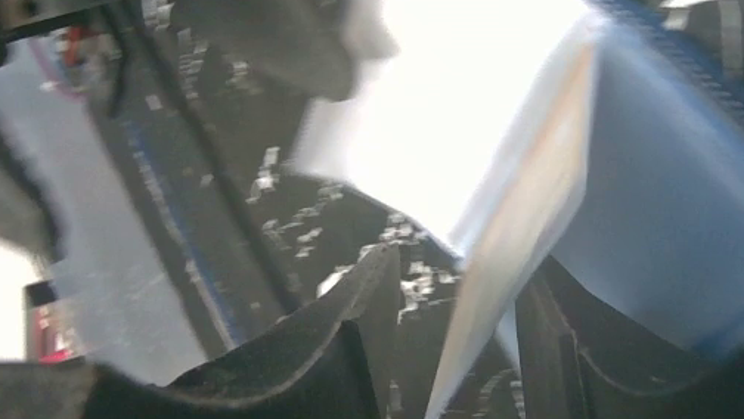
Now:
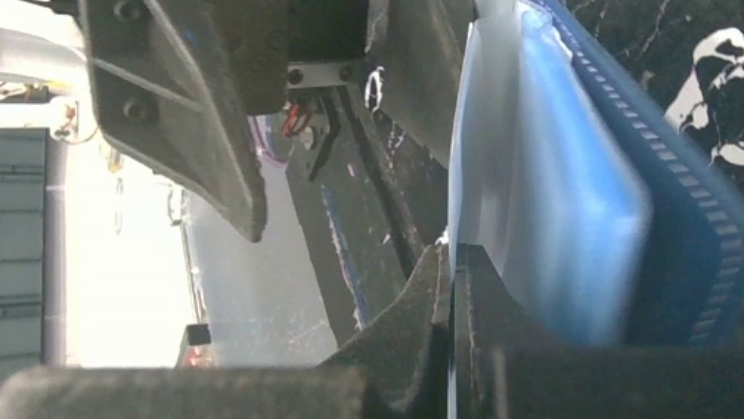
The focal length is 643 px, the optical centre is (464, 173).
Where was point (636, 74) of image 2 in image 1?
out of view
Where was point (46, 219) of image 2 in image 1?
out of view
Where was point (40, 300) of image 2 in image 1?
out of view
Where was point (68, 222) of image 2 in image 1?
out of view
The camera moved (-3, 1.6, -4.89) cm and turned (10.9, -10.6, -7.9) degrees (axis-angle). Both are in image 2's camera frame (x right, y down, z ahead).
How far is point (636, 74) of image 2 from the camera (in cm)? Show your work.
Same point in image 1: out of view, so can't triangulate
Depth ≈ 24.7 cm
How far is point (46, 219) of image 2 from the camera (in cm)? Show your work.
Same point in image 1: out of view, so can't triangulate
Depth ≈ 241.1 cm
